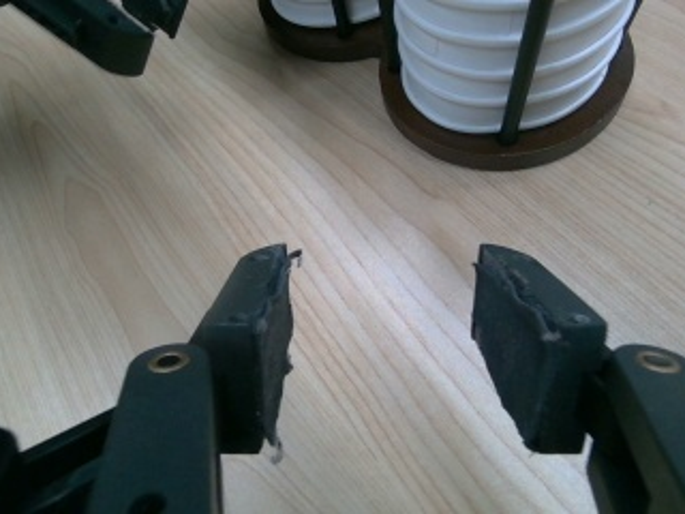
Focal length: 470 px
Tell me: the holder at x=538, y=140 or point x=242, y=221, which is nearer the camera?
The holder at x=538, y=140.

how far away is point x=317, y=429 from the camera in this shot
~16.6 cm.

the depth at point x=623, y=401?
~6.2 cm.

